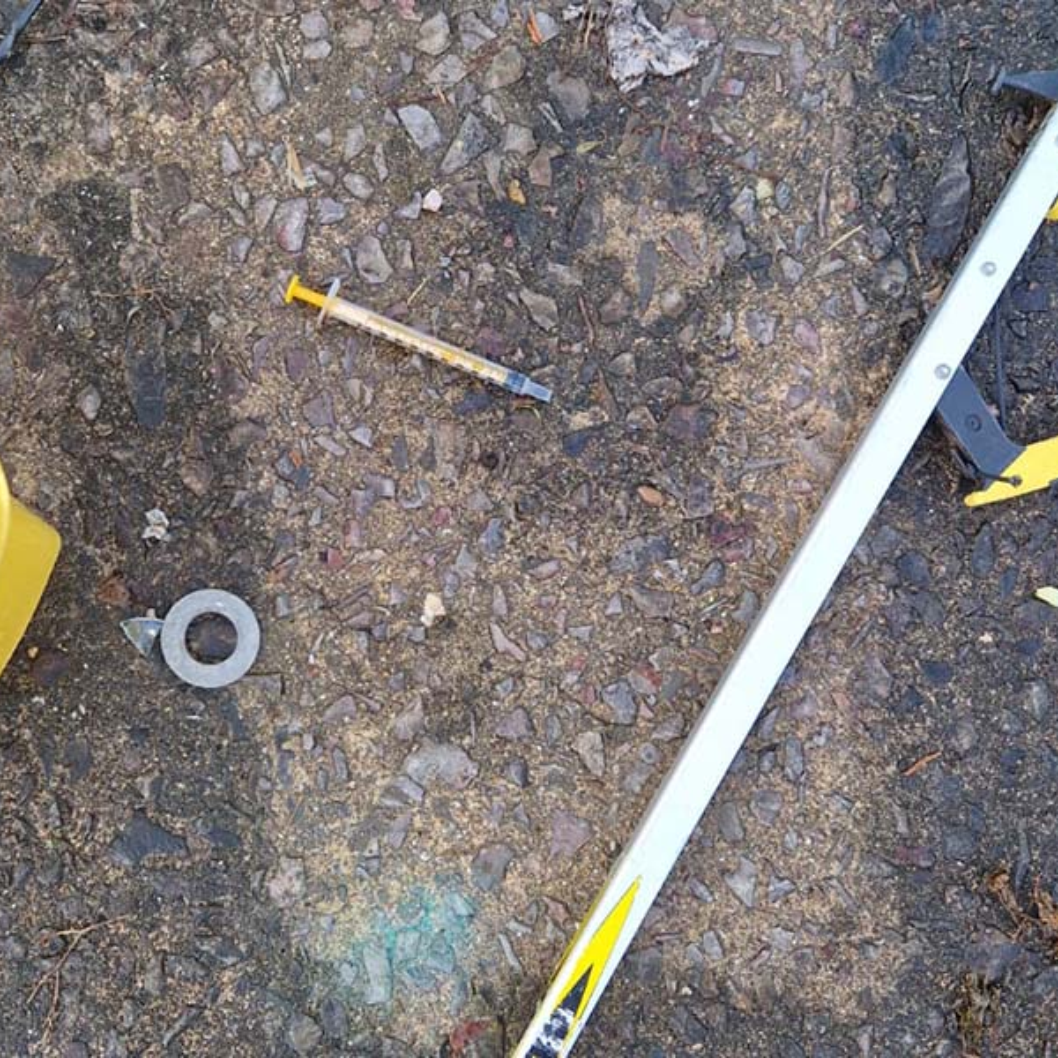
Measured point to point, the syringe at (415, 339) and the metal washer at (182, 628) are 159 mm apart.
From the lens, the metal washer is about 630 mm away.
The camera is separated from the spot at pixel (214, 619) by 639 mm.
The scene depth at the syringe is 631 mm.
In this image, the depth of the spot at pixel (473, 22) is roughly 643 mm.
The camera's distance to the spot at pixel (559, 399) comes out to 643 mm.
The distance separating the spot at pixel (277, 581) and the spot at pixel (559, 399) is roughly 146 mm.
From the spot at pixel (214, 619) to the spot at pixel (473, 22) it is 285 mm.
